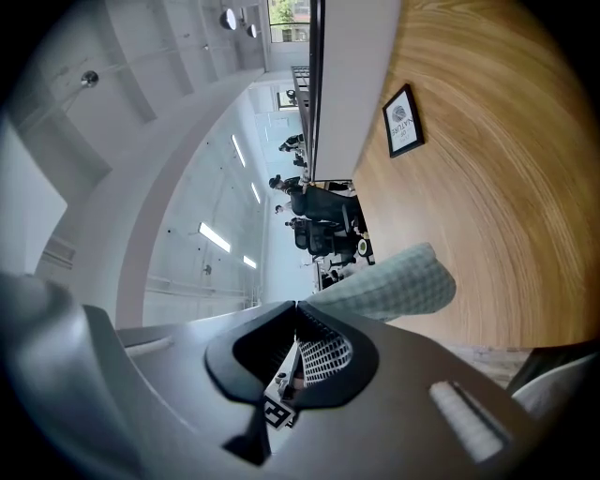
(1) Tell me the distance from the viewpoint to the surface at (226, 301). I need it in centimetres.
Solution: It's about 398.1 cm away.
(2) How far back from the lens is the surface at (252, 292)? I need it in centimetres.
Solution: It's roughly 515.1 cm from the lens.
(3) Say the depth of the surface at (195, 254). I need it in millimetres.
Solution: About 3127 mm.
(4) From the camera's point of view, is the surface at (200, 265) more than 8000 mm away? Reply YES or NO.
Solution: NO.
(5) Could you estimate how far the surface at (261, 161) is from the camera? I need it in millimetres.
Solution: Maybe 5761 mm.
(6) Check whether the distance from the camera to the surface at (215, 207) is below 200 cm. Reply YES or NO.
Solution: NO.
